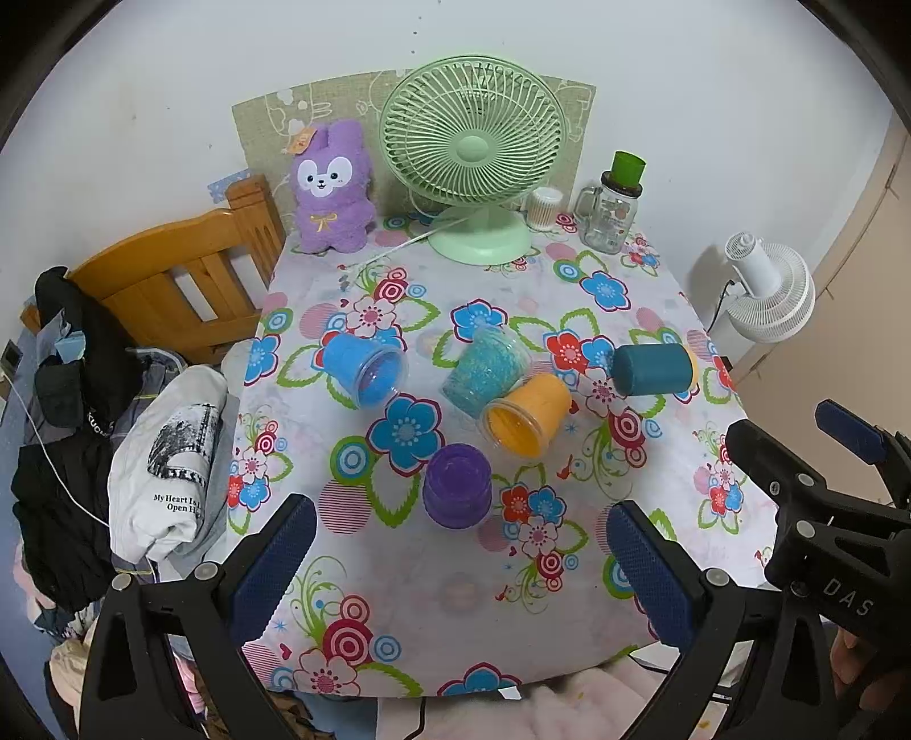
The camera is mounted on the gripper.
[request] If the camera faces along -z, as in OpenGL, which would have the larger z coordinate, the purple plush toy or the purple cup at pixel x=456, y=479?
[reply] the purple cup
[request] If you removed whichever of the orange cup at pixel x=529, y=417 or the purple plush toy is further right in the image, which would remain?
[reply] the purple plush toy
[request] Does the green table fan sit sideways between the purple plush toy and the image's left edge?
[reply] no
